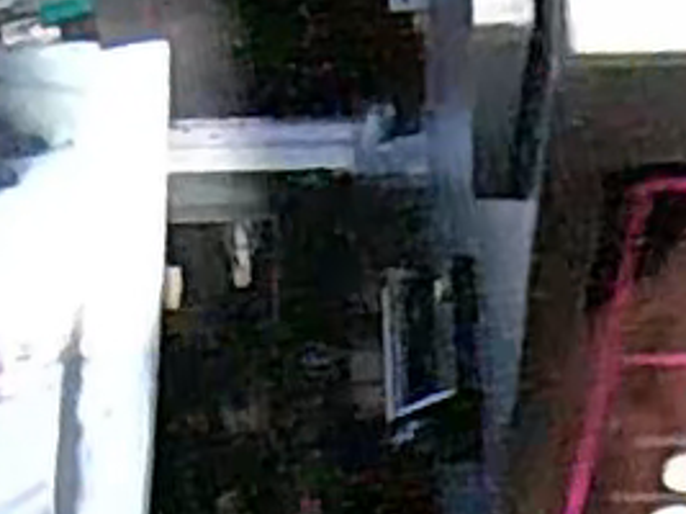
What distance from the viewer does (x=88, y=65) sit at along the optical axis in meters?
0.509

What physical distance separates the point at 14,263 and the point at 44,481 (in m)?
0.071

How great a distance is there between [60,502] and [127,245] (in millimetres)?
83

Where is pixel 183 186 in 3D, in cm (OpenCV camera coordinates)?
(-5.5, -2.4, 55.9)

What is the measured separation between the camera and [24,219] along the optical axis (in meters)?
0.474

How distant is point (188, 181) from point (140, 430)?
0.145m

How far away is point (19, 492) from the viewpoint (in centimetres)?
42.4

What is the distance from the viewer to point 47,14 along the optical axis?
684 millimetres

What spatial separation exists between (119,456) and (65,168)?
9.9 cm

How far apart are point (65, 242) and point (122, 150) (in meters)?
0.037

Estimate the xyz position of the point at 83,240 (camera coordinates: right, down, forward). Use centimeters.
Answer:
(-7.5, -0.5, 46.9)

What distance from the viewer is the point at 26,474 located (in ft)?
1.403

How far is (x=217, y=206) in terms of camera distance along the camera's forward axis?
0.557 meters

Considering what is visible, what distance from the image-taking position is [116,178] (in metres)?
0.482

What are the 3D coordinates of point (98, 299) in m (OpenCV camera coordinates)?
(-0.069, 0.012, 0.457)

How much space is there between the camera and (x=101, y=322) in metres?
0.453

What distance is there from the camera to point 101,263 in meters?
0.464

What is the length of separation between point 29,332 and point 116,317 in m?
0.025
